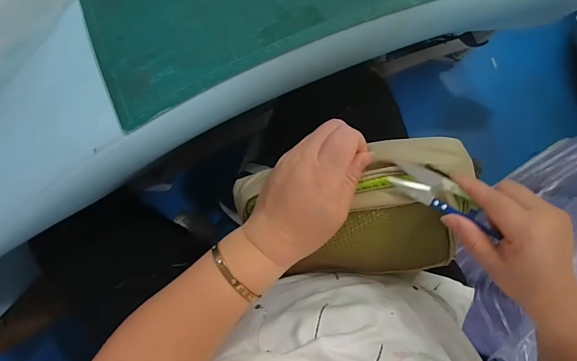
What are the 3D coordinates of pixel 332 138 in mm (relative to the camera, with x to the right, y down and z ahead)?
(32, -31, 281)

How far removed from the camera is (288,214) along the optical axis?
0.280 m

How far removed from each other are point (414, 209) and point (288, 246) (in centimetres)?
11.5

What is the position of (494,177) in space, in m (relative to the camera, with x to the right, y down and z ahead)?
(0.610, -0.026, 1.031)

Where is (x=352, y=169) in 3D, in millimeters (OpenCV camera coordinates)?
(49, -9, 293)

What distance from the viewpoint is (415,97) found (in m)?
1.057

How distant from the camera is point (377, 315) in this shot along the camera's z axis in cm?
32.8

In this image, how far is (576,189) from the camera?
27.64 inches

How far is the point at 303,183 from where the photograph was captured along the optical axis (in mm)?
278

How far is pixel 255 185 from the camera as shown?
0.347 meters

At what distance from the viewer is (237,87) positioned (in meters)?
0.368

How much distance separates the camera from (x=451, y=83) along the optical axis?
1.051 meters

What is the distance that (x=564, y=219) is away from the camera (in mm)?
241
